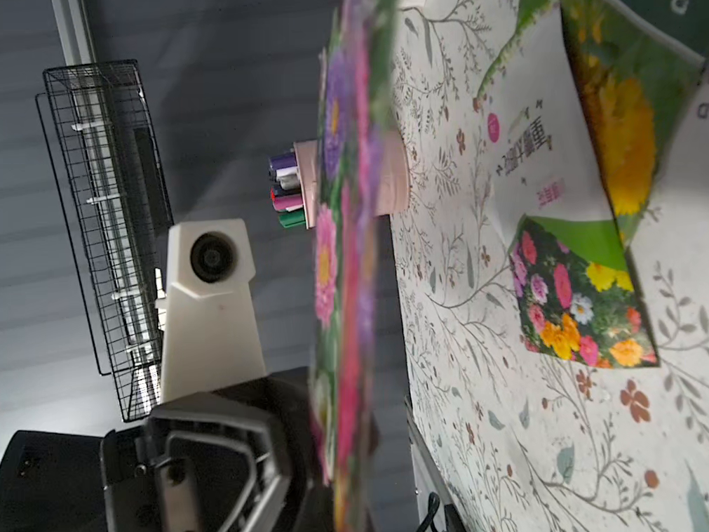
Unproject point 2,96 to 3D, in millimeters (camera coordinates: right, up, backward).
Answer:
(-452, 204, -581)

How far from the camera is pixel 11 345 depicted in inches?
25.57

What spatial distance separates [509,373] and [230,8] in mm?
551

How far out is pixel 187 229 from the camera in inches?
7.72

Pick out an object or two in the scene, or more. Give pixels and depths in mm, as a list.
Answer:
- mixed-flower packet (578,302): 222 mm

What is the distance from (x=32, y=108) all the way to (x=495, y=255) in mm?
608

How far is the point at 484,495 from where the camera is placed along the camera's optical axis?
42.2cm

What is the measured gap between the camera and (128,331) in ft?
2.119

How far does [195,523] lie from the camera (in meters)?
0.170

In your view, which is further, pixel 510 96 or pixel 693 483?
pixel 510 96

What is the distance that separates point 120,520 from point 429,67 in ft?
1.125

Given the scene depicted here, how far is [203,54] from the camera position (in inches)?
24.23

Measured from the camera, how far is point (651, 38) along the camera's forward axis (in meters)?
0.155

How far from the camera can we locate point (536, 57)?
0.222m

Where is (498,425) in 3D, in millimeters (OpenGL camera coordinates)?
(107, -110, -363)

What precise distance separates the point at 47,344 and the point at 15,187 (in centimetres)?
20.6

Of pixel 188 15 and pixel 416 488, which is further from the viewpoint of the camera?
pixel 416 488
